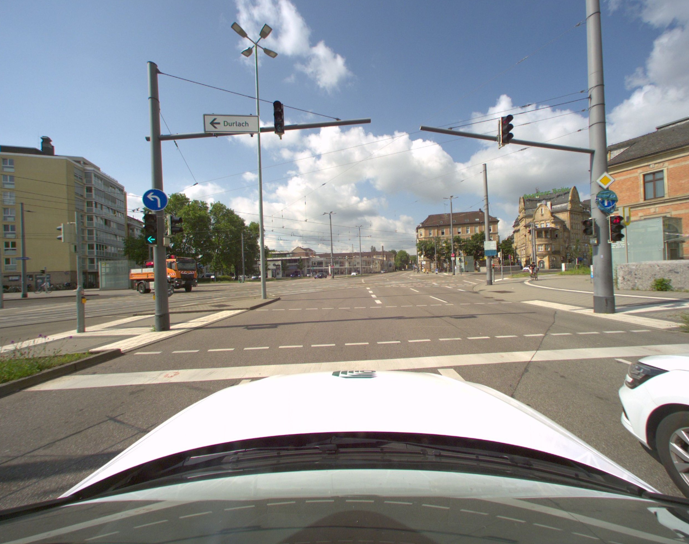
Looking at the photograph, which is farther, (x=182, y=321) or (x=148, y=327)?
(x=182, y=321)

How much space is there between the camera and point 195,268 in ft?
92.3

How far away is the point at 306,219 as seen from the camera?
21104mm

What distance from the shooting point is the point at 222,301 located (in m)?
15.5

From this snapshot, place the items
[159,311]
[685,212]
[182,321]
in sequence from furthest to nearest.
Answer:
[685,212] > [159,311] > [182,321]

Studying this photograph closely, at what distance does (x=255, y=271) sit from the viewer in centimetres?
7998

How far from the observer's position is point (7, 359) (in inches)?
170

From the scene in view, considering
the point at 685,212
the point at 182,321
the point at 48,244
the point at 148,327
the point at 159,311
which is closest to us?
the point at 148,327

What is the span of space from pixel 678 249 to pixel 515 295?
1426 cm

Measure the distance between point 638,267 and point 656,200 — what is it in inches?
709

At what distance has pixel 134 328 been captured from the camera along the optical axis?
26.4 feet

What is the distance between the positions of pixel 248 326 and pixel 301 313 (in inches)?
101

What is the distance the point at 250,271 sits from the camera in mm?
79924

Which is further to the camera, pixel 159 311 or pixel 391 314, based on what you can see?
pixel 159 311

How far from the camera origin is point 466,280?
3034cm

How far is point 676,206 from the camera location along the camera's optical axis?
2246 centimetres

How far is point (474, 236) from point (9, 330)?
84332 mm

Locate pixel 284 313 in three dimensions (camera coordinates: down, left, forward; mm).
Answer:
(1551, 2262, 10265)

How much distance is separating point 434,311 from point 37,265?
66.0m

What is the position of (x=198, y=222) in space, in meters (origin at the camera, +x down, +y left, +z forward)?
(-10.05, 30.23, 56.03)

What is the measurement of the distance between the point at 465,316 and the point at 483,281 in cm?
2237

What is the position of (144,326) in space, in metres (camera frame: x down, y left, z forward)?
(1.67, 6.17, 8.44)

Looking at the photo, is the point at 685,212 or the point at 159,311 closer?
the point at 159,311
